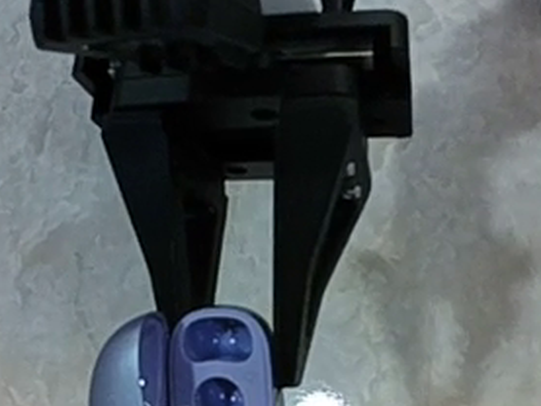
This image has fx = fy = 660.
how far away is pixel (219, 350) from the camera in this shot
Pixel (219, 350) sits about 17.7 centimeters away.
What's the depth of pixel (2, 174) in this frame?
Around 57.2 centimeters.
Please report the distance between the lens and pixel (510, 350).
Pixel (510, 350) sits about 41.7 centimeters away.
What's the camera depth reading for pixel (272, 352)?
Approximately 17.3 centimeters.
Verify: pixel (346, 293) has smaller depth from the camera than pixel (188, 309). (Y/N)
N
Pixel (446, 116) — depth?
Roughly 48.4 centimeters.
